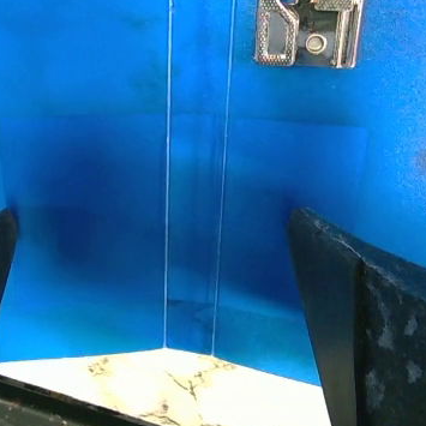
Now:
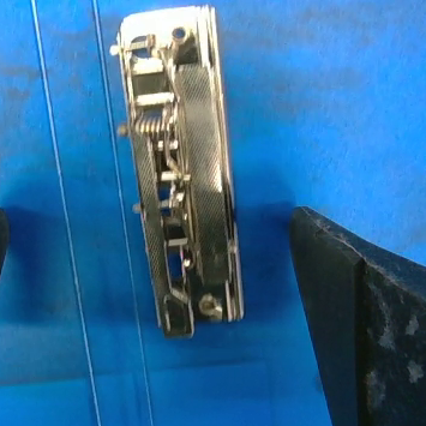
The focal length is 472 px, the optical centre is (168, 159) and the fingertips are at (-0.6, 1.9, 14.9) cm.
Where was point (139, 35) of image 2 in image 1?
out of view
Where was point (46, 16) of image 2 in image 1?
out of view
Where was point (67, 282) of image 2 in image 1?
[161, 0]
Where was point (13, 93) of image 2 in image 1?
out of view
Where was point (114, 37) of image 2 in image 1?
out of view
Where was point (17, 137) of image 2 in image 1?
out of view
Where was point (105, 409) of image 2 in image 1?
[176, 146]
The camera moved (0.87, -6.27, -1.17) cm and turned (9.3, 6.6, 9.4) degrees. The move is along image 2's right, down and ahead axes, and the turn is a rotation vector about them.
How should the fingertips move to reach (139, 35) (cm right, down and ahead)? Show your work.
Same point in image 1: out of view, so can't triangulate
Depth ~ 13.7 cm
Right of the camera = (x - centre x) * depth / focal length = (139 - 168) * 13.7 / 472 = -0.8 cm
Down from the camera = (y - centre y) * depth / focal length = (35 - 159) * 13.7 / 472 = -3.6 cm
From the fingertips = (right, down, depth) - fingertips = (-0.8, -3.6, 13.7) - (-0.6, 1.9, 14.9) = (-0.2, -5.5, -1.2) cm
Between the fingers? no
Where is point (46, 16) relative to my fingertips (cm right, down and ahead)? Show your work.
Same point in image 1: out of view, so can't triangulate
Depth ~ 13.8 cm
Right of the camera = (x - centre x) * depth / focal length = (46 - 168) * 13.8 / 472 = -3.6 cm
Down from the camera = (y - centre y) * depth / focal length = (16 - 159) * 13.8 / 472 = -4.2 cm
From the fingertips = (right, down, depth) - fingertips = (-3.6, -4.2, 13.8) - (-0.6, 1.9, 14.9) = (-3.0, -6.1, -1.1) cm
Between the fingers? no
